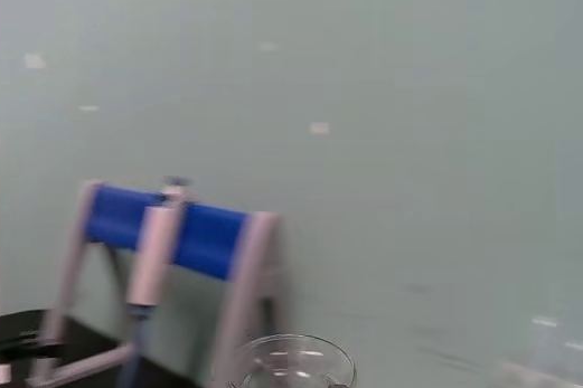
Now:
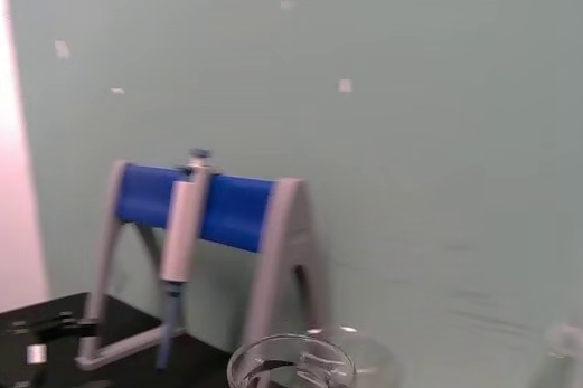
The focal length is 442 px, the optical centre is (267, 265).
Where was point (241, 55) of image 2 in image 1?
[221, 89]
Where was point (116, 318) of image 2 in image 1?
[74, 339]
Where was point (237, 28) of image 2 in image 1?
[219, 64]
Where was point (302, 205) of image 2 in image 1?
[275, 239]
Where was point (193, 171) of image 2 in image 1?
[169, 198]
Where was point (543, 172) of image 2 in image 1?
[496, 225]
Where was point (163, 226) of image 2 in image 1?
[133, 249]
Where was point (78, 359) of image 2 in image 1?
[29, 380]
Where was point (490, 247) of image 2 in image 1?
[447, 289]
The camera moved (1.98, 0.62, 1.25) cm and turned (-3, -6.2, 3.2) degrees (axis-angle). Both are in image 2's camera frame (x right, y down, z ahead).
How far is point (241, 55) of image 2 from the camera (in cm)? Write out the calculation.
Same point in image 1: (221, 89)
Lens distortion: small
Without the rotation = (221, 89) rotated by (3, 6.2, -3.2) degrees = (258, 64)
Parallax in x = 258 - 241 = 17 px
Pixels from centre = 258 - 267 = -9 px
Depth = (focal length · move right - pixels from centre · move ahead) / parallax = (442 · 1.98 - (-9) · 1.25) / 17 = (875.16 - (-11.25)) / 17 = 886.41 / 17 = 52.1 cm
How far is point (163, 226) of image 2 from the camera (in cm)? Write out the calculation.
Same point in image 1: (133, 249)
Lens distortion: small
Without the rotation = (133, 249) rotated by (3, 6.2, -3.2) degrees = (182, 233)
Parallax in x = 182 - 163 = 19 px
Pixels from centre = 182 - 267 = -85 px
Depth = (focal length · move right - pixels from centre · move ahead) / parallax = (442 · 1.98 - (-85) · 1.25) / 19 = (875.16 - (-106.25)) / 19 = 981.41 / 19 = 51.7 cm
